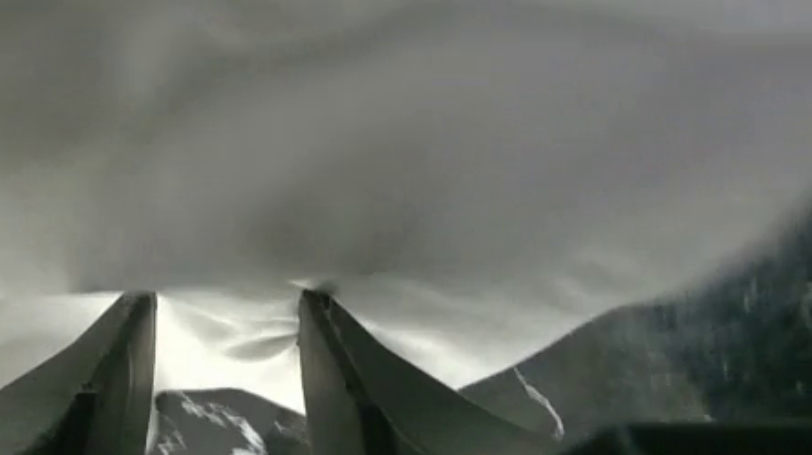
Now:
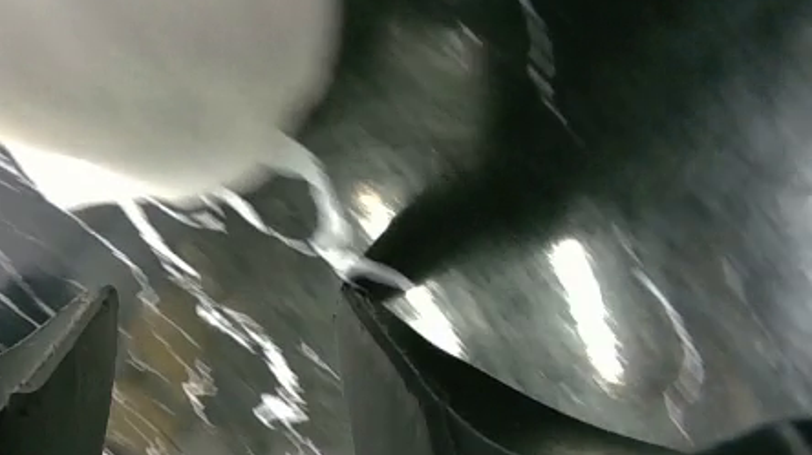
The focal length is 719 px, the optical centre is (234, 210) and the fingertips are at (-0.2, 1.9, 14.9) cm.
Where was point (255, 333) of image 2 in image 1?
[230, 415]
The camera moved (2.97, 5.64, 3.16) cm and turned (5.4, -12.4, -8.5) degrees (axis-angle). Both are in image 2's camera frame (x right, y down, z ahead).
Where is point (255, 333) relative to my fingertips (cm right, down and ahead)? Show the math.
Match in image 1: (230, 415)
Lens distortion: small
Without the rotation = (230, 415) rotated by (-5.4, 12.4, 8.5) degrees = (352, 504)
Disparity in y = 504 - 333 = 171 px
Pixels from centre = 504 - 210 = 294 px
Depth = (focal length * move down - pixels from centre * move ahead) / disparity = (719 * 5.64 - 294 * 3.16) / 171 = (4055.16 - 929.04) / 171 = 3126.12 / 171 = 18.3 cm
Right of the camera = (x - centre x) * depth / focal length = (255 - 234) * 18.3 / 719 = 0.5 cm
Down from the camera = (y - centre y) * depth / focal length = (333 - 210) * 18.3 / 719 = 3.1 cm
Offset = (right, down, depth) - fingertips = (0.5, 3.1, 18.3) - (-0.2, 1.9, 14.9) = (0.7, 1.2, 3.4) cm
Between the fingers? no
